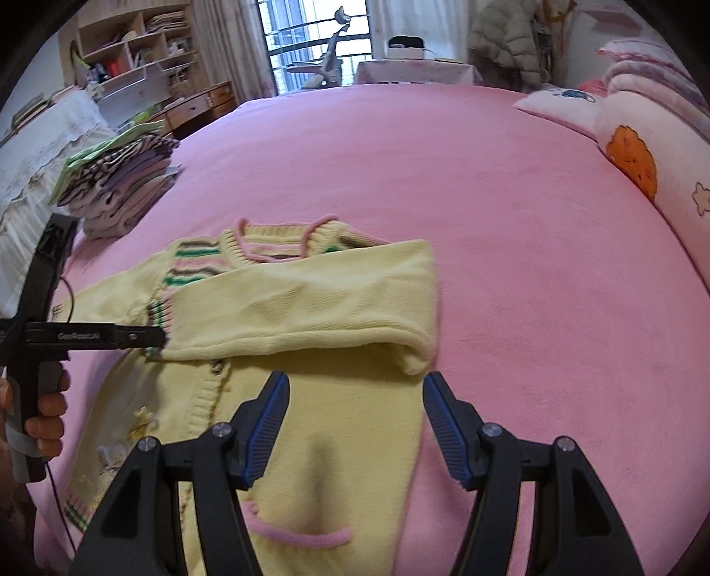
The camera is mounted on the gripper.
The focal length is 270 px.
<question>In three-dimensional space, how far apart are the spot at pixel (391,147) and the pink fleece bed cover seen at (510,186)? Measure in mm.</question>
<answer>Close to 217 millimeters.</answer>
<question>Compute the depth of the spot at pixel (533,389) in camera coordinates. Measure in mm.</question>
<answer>I'd estimate 162 millimeters.</answer>
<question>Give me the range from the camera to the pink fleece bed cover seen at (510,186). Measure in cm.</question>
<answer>The camera is 32.6 centimeters from the pink fleece bed cover seen at (510,186).</answer>
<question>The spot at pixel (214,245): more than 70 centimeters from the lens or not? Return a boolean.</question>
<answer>False</answer>
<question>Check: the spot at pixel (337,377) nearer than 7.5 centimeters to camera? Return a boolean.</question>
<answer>False</answer>
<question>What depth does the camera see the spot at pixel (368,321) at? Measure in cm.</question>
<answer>Roughly 16.4 centimeters from the viewpoint.</answer>
